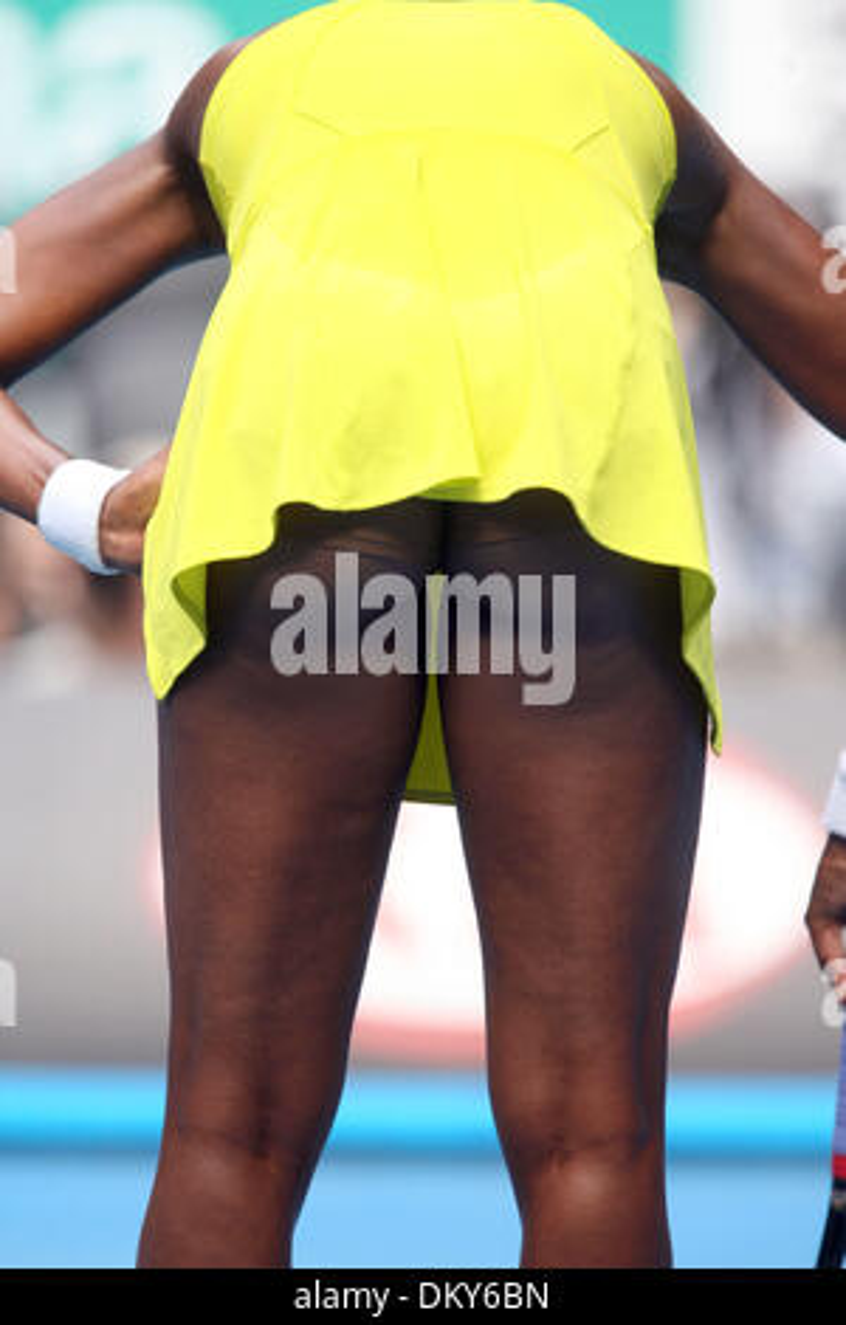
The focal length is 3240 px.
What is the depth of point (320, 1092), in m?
2.215
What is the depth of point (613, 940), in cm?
217.0
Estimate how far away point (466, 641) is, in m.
2.186
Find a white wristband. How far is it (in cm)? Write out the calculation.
Location: (77, 508)
Edges: (74, 559), (80, 460)
Size in the image = √((80 - 74)² + (559 - 460)²) = 99 px
Physical size ≈ 7.0 cm
Distance from the camera = focal length · physical size / size in the image = 3240 · 7.0 / 99 = 229.1 cm
